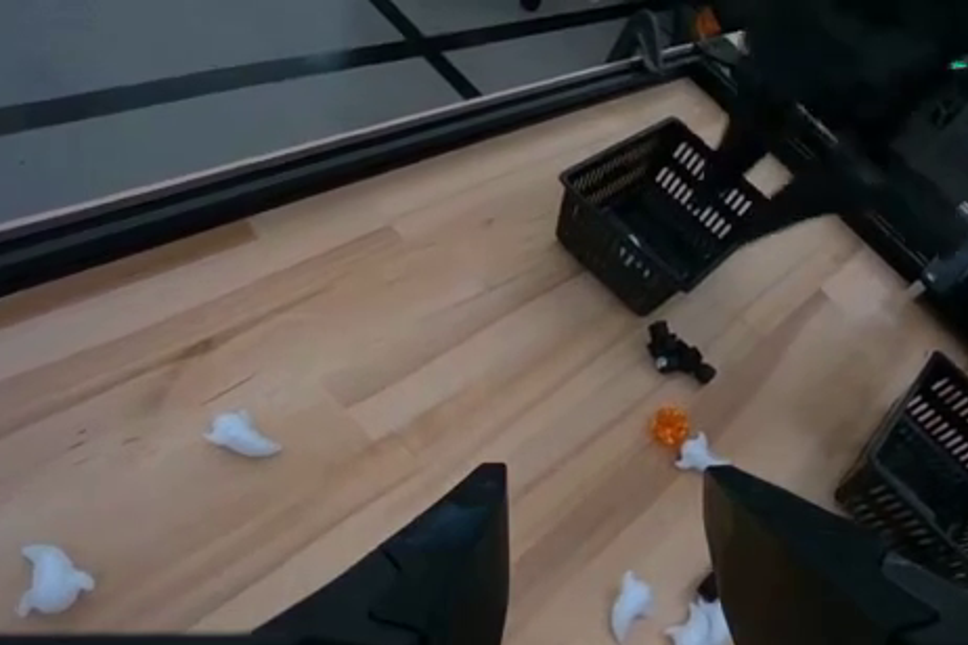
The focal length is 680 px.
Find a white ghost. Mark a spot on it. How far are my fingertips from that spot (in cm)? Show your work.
Where the fingertips would meet: pixel (620, 501), depth ≈ 11.0 cm
White ghost: pixel (57, 579), depth ≈ 25.8 cm
Ahead = object depth − fingertip depth = 25.8 − 11.0 = 14.8 cm
Right of the fingertips ≈ -20.3 cm
Down from the fingertips ≈ 5.6 cm
Straight-line distance = √(ahead² + right² + down²) = √(14.8² + (-20.3)² + 5.6²) = 25.7 cm
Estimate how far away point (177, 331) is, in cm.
33.7
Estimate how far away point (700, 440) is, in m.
0.43
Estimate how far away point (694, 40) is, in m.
0.70
